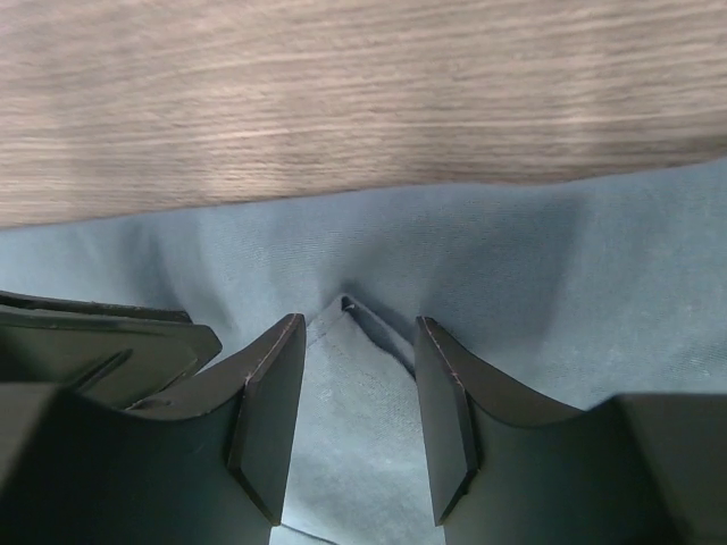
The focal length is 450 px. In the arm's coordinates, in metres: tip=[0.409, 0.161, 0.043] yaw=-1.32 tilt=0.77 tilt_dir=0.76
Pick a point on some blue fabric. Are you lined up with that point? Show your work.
Blue fabric: at (586, 286)
Where the gripper would land if lowered vertically: (379, 310)
Error right in the picture ≈ 0.068 m
Error up in the picture ≈ 0.016 m
Picture right, in the arm's axes = (cos(yaw), sin(yaw)) = (cos(-1.32), sin(-1.32)) = (0.248, -0.969)
Picture up, in the arm's axes = (-sin(yaw), cos(yaw)) = (0.969, 0.248)
Move = error right · picture right + error up · picture up = 0.068 · (0.248, -0.969) + 0.016 · (0.969, 0.248) = (0.032, -0.062) m
Target = tip + move = (0.409, 0.161) + (0.032, -0.062) = (0.441, 0.099) m
Distance to move = √(0.032² + (-0.062)²) = 0.070 m
Lined up (within 0.02 m)? 0.070 ≥ 0.02, so no
